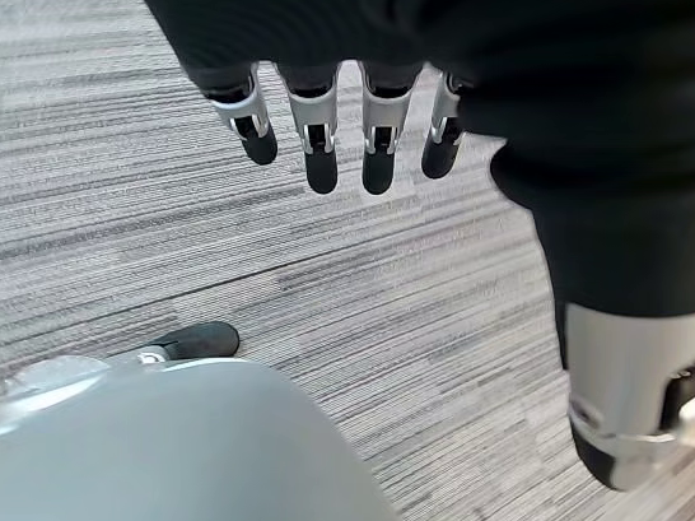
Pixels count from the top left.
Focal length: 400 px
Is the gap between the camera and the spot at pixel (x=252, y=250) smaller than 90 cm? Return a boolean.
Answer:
true
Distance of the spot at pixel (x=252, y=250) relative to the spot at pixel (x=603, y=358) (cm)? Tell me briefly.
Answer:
About 53.4 cm apart.
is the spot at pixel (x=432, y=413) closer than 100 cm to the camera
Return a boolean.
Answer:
true
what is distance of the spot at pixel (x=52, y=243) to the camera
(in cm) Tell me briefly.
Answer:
It's roughly 50.1 cm from the lens.
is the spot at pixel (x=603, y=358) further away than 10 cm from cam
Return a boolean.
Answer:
false
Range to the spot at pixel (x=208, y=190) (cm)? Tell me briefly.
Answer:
About 57.1 cm.
